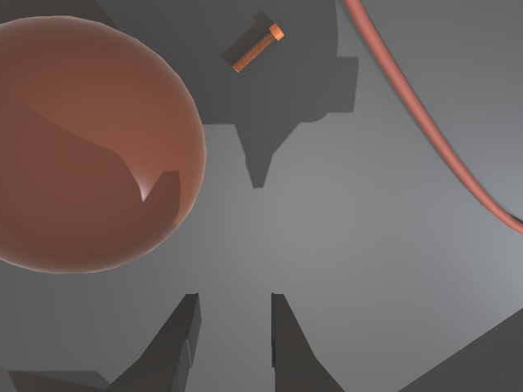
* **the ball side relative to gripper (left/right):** left
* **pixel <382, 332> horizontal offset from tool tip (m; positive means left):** -0.070
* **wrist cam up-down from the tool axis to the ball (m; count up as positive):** 0.063
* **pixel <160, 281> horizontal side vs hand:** left
